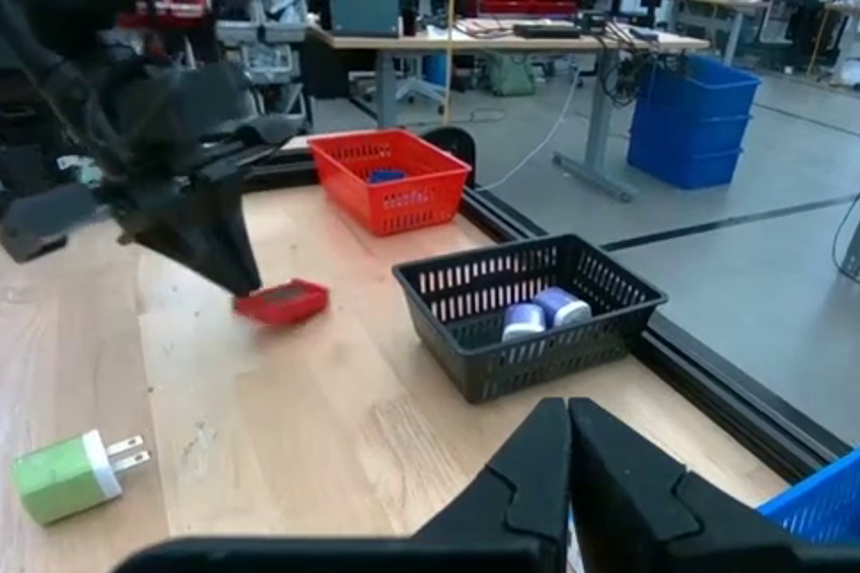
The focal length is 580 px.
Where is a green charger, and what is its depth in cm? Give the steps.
Position in the image: (64, 476)
Opposite edges: (70, 439), (95, 505)
Size in the image = √((95 - 70)² + (505 - 439)²) = 71 px
True size ≈ 3.4 cm
Distance from the camera = focal length · true size / size in the image = 580 · 3.4 / 71 = 27.8 cm
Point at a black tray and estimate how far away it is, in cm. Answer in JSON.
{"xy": [463, 285], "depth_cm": 42.1}
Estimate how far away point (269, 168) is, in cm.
61.7
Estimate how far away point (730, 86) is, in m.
2.638
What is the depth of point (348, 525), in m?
0.280
